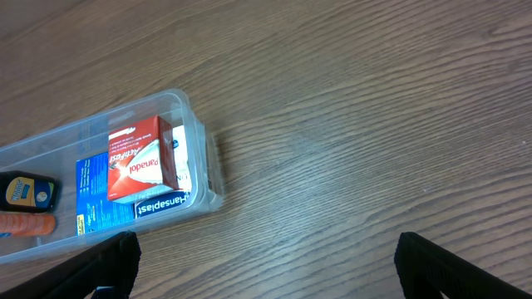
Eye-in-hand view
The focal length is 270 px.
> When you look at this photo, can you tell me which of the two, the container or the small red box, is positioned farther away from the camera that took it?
The container
